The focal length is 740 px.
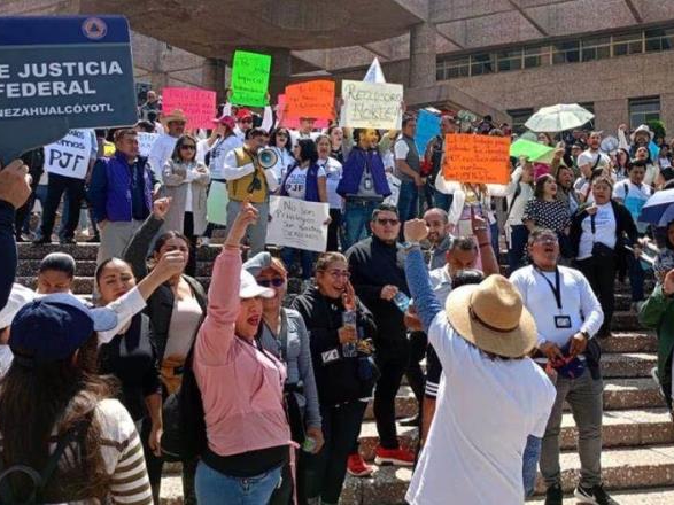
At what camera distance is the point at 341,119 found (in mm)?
10160

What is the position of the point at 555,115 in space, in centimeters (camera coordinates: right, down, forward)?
(445, -280, 1493)

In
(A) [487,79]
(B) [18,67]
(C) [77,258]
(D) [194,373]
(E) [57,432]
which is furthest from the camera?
(A) [487,79]

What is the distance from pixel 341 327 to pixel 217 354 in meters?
1.71

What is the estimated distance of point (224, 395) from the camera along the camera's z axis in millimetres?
3145

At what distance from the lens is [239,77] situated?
1261 centimetres

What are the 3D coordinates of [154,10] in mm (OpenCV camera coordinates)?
(-4975, -6594, 20335)

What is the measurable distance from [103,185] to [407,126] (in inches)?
172

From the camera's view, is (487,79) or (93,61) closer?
(93,61)

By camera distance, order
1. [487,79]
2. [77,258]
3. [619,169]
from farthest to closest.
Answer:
[487,79] > [619,169] > [77,258]

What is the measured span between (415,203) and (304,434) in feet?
19.5

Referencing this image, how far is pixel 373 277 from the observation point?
5740 mm

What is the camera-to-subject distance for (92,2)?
19.7m

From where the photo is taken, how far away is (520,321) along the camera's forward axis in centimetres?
313

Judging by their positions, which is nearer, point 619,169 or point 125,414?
point 125,414

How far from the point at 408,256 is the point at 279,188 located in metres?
5.64

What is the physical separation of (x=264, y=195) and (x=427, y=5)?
16987 mm

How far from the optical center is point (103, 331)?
216cm

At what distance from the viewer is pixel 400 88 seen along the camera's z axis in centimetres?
1037

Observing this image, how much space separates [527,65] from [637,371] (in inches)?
1048

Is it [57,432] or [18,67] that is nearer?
[57,432]

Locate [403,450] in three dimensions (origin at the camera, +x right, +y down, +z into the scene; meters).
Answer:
(0.51, 1.53, 5.68)

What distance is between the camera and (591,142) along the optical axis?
11.2 meters
